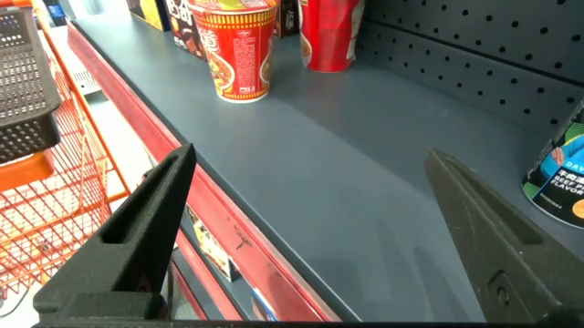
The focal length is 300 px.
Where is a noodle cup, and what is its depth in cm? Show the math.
Pixel: (331, 17)
Edges: (300, 36), (356, 36)
Apparent span = 356 - 300 = 56 px
Real span ~ 8.2 cm
Distance = focal length * real span / apparent span = 300 * 8.2 / 56 = 43.9 cm
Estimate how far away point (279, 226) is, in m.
0.26
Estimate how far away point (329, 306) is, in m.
0.21
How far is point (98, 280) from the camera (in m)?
0.07
